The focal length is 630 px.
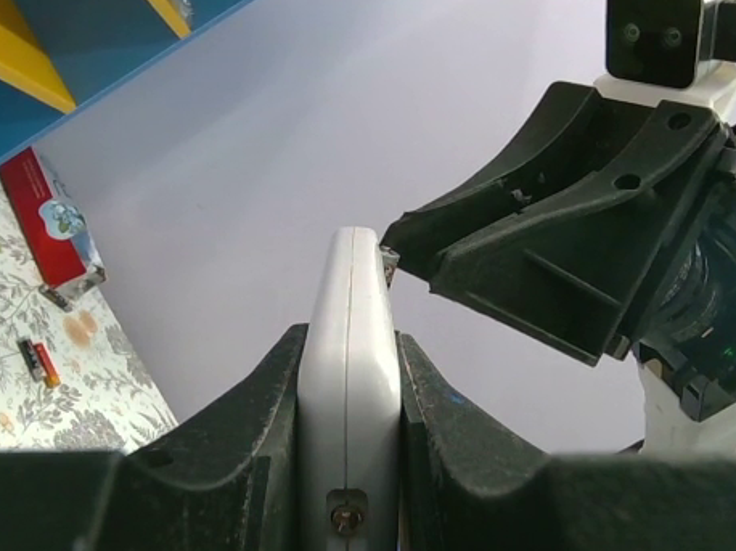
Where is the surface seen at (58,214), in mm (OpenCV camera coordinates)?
(-346, -68, 696)

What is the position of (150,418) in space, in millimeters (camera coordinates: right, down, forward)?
(-247, 162, 712)

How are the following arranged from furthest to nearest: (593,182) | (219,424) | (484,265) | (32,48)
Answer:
(32,48) → (593,182) → (484,265) → (219,424)

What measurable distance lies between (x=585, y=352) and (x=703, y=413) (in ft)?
0.630

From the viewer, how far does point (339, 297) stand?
131 millimetres

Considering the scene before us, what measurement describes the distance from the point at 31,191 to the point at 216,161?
22.8cm

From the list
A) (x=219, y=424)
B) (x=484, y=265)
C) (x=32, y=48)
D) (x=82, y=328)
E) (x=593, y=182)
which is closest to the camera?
(x=219, y=424)

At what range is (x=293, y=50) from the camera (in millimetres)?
825

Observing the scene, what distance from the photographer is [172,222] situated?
0.827m

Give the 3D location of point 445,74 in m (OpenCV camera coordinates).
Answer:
(0.101, -0.262, 0.819)

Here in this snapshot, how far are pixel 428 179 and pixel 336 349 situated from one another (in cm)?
73.2

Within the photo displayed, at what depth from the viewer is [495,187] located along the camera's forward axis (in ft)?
0.763

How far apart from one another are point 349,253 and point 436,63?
2.319 feet

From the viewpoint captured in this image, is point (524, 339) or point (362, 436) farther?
point (524, 339)

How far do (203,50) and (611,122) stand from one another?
2.283 feet

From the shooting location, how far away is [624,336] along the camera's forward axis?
0.230 meters

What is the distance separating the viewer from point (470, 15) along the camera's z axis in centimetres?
81.9

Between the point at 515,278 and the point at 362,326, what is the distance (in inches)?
4.07

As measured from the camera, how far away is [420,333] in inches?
31.88

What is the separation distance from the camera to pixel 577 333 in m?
0.224

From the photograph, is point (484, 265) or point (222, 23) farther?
point (222, 23)

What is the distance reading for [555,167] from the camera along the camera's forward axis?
0.252 metres

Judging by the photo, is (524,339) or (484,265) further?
(524,339)
